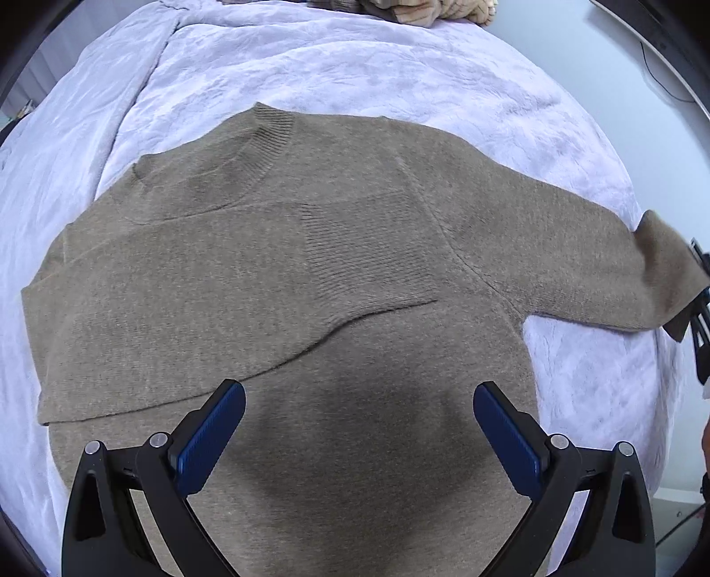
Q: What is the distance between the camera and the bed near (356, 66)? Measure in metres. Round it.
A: Roughly 0.19 m.
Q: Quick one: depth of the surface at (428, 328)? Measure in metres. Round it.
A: Approximately 0.16 m.
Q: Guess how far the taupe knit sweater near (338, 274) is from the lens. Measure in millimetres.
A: I'd say 161 mm.
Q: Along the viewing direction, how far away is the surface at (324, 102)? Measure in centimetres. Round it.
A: About 18 cm from the camera.
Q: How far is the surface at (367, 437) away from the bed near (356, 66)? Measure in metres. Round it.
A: Roughly 0.31 m in a straight line.
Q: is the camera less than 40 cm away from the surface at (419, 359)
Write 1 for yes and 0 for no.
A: 1
